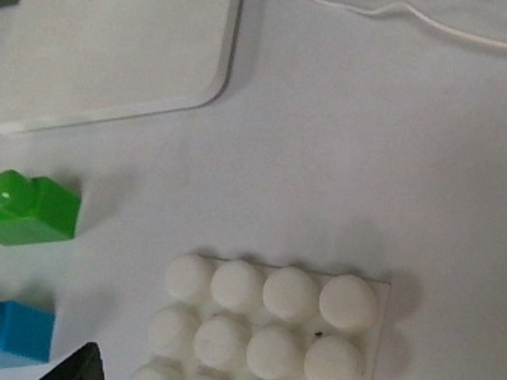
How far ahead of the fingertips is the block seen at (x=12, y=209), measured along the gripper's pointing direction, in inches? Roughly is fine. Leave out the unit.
10

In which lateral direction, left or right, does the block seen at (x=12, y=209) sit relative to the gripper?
left

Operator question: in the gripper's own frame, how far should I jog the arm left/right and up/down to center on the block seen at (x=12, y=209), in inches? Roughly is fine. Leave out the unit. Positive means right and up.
-7, -4

